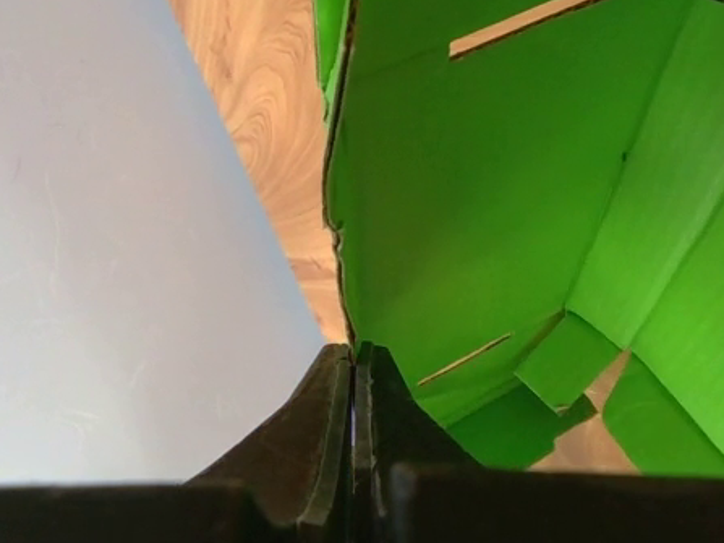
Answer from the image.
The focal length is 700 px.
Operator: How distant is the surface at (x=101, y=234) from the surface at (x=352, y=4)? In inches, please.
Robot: It's about 24.5 in.
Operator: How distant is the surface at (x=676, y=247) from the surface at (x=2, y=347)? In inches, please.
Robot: It's about 24.8 in.
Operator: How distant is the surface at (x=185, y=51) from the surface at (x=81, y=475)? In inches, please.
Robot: It's about 16.8 in.
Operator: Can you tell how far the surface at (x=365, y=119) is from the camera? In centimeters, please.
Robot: It's about 11.1 cm away.
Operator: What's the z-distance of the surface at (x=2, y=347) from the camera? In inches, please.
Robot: Roughly 25.3 in.
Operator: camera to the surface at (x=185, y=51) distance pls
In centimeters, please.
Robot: Close to 68.6 cm.
